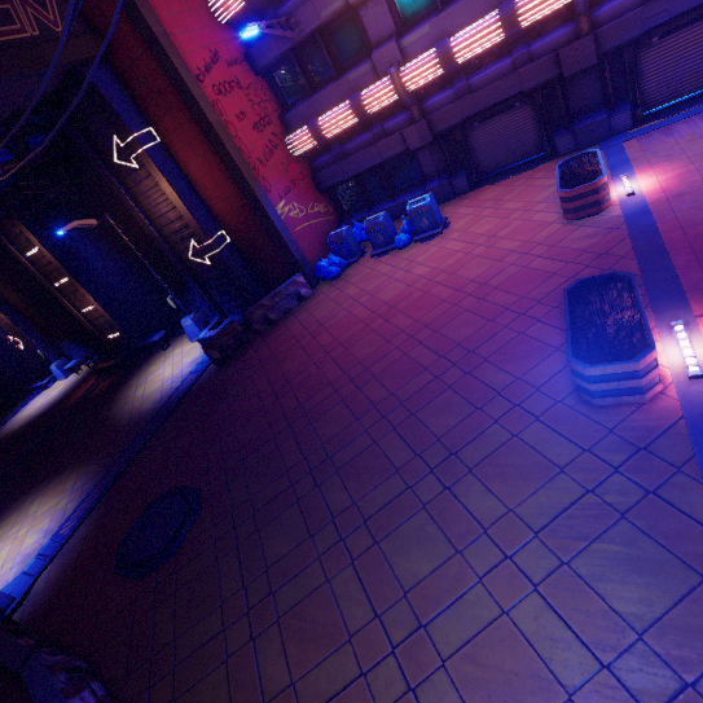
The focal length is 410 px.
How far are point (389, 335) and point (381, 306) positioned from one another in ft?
5.60

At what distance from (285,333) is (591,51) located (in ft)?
39.5

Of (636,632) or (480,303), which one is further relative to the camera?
(480,303)

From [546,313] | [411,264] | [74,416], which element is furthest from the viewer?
[74,416]

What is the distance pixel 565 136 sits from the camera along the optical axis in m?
13.4

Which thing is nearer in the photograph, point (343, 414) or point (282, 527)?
point (282, 527)

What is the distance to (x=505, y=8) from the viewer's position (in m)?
11.4

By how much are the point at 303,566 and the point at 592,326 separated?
5658 mm

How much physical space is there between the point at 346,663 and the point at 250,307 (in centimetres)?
1158

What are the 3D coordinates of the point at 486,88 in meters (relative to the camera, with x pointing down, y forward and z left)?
(-8.34, 13.18, -4.25)

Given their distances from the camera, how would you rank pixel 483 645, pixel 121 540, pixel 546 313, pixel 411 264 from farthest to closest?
pixel 411 264 → pixel 121 540 → pixel 546 313 → pixel 483 645

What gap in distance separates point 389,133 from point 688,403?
1337cm

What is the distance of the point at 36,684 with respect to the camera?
6.02 m

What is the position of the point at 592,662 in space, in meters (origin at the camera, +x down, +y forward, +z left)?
(3.00, 4.08, -2.32)

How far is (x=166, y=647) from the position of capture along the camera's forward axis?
256 inches

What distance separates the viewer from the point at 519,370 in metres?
7.42

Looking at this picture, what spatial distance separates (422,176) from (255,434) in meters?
11.9

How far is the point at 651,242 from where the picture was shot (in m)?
8.32

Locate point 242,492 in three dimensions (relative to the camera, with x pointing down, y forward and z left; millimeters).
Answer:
(2908, 8509, 2253)

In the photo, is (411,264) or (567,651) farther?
(411,264)

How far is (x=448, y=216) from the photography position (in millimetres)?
14590

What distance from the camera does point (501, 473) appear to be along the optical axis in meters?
6.07

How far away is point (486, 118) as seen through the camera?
1419cm
